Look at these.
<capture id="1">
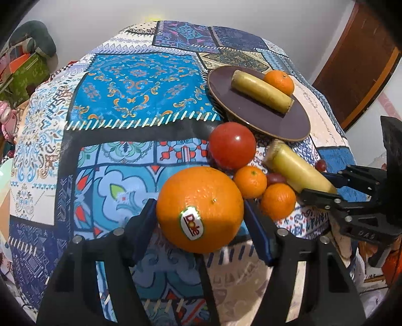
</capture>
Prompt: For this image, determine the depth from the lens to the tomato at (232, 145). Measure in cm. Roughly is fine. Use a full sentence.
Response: From the viewpoint of this photo, the tomato at (232, 145) is 14 cm away.

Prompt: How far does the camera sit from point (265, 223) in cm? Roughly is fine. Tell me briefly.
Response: Point (265, 223) is at a depth of 8 cm.

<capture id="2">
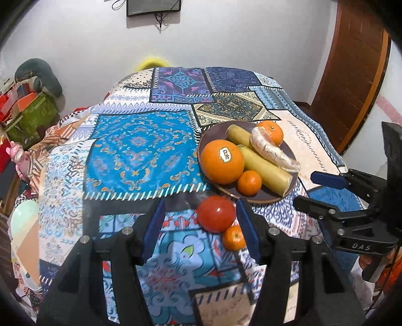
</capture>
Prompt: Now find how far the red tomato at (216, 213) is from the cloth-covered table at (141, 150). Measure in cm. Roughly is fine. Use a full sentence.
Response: From the cloth-covered table at (141, 150) to the red tomato at (216, 213) it is 18 cm.

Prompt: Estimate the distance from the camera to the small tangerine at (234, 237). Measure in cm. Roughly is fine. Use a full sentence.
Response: The estimated depth of the small tangerine at (234, 237) from the camera is 17 cm.

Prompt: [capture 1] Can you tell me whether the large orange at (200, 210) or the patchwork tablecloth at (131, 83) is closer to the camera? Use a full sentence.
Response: Out of the large orange at (200, 210) and the patchwork tablecloth at (131, 83), closest to the camera is the large orange.

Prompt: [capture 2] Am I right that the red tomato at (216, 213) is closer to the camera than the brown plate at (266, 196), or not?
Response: yes

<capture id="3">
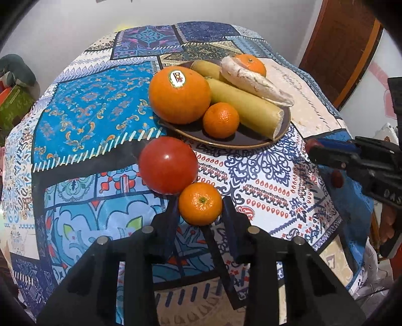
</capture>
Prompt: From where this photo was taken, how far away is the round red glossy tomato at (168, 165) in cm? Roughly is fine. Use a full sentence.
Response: Seen from the camera, the round red glossy tomato at (168, 165) lies at a depth of 11 cm.

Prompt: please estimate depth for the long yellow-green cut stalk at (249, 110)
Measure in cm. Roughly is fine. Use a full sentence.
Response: The long yellow-green cut stalk at (249, 110) lies at roughly 15 cm from the camera.

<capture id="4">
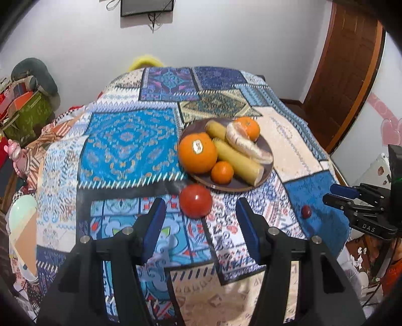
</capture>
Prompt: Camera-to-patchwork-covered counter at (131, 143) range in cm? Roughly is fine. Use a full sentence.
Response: The picture puts the patchwork-covered counter at (131, 143) at a depth of 30 cm.

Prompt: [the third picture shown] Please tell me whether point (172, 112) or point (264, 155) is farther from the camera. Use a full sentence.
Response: Between point (172, 112) and point (264, 155), the one lying at greater depth is point (264, 155).

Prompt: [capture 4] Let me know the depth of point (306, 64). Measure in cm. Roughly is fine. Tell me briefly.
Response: Point (306, 64) is at a depth of 137 cm.

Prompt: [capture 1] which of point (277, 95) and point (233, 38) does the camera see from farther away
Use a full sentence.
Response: Of point (277, 95) and point (233, 38), the one farther from the camera is point (233, 38).

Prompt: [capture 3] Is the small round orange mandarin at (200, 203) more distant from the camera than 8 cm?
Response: yes

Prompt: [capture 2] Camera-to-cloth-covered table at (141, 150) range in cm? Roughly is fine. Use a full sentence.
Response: Relative to the camera, the cloth-covered table at (141, 150) sits at a depth of 27 cm.

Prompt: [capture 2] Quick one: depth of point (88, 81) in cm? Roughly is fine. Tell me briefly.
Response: Looking through the camera, point (88, 81) is about 92 cm away.

